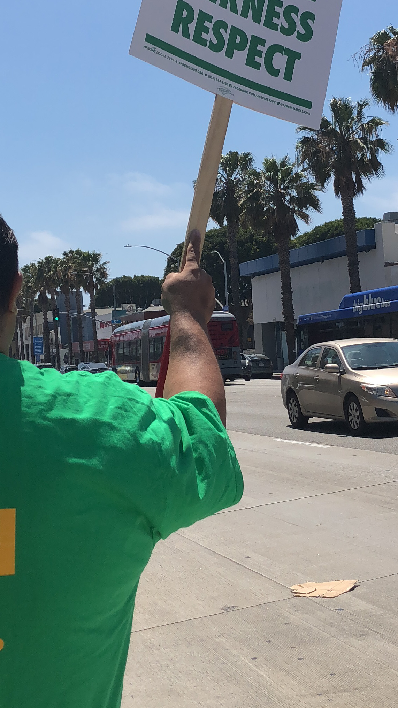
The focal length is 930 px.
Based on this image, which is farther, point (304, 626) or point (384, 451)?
point (384, 451)

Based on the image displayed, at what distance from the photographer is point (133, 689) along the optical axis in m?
4.74

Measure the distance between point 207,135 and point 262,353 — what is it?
56097 millimetres

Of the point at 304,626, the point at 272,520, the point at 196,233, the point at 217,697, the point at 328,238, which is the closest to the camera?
the point at 196,233

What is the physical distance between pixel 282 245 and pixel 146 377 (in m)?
10.5

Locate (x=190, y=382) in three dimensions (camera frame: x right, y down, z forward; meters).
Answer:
(-0.02, 0.05, 1.75)

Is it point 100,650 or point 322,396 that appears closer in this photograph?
point 100,650

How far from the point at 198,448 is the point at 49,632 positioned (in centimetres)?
38

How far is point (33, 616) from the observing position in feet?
4.58

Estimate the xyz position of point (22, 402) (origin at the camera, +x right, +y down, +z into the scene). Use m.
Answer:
(-0.26, 0.07, 1.40)

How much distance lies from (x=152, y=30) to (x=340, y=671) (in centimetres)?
346

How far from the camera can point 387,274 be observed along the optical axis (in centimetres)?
4643

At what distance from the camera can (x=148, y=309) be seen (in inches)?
1898

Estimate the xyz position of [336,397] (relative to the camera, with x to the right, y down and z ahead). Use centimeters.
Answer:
(233, 73, 1592)

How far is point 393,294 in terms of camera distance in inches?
1204

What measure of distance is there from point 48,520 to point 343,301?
33370 mm

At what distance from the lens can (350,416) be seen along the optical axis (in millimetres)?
15519

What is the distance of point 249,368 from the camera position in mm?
49593

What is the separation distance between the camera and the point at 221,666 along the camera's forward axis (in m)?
4.95

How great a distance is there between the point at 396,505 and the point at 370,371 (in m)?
6.75

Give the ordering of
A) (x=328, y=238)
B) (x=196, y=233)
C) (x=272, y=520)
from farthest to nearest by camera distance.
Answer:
1. (x=328, y=238)
2. (x=272, y=520)
3. (x=196, y=233)

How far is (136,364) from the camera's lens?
4595 cm

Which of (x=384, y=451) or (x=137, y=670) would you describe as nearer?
(x=137, y=670)
